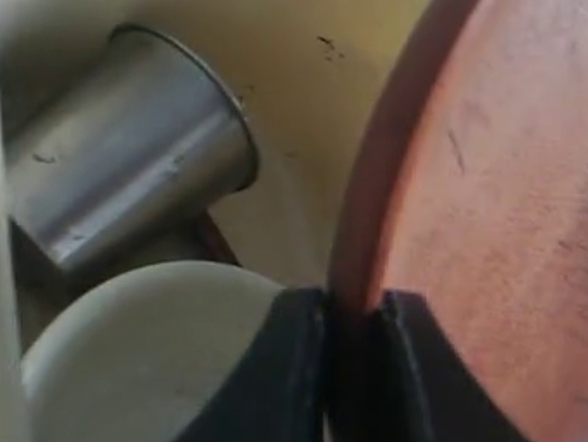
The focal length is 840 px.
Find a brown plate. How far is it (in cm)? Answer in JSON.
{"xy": [575, 131], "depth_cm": 16.5}
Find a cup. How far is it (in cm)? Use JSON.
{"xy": [129, 150], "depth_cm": 28.6}
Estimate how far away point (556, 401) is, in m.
0.184
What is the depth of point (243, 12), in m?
0.339
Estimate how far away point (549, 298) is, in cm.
17.4
